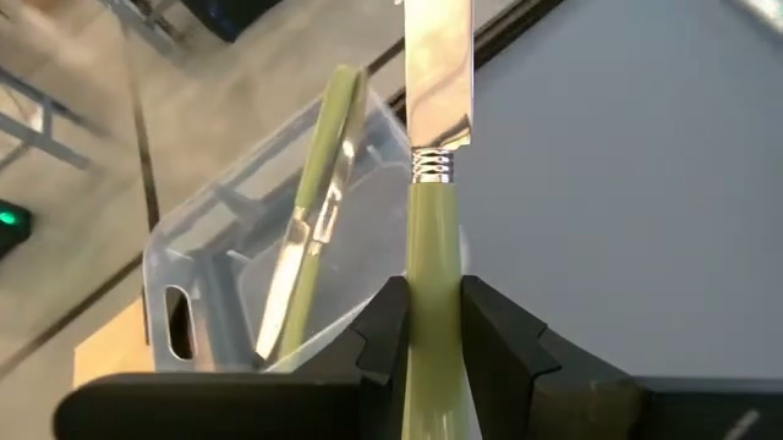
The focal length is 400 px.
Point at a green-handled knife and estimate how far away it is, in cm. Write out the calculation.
Position in the image: (327, 169)
Opposite edges: (276, 347), (356, 68)
Size in the image = √((356 - 276)² + (347 - 68)²) = 290 px
Real size ≈ 19.1 cm
Distance from the camera = focal length × real size / size in the image = 400 × 19.1 / 290 = 26.3 cm
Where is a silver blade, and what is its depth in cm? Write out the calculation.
Position in the image: (447, 124)
Opposite edges: (406, 74), (472, 74)
Size in the image = 472 - 406 = 66 px
Real size ≈ 1.7 cm
Distance from the camera = focal length × real size / size in the image = 400 × 1.7 / 66 = 10.3 cm
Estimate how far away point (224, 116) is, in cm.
202.9
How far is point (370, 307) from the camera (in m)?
0.084
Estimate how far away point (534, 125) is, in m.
0.283
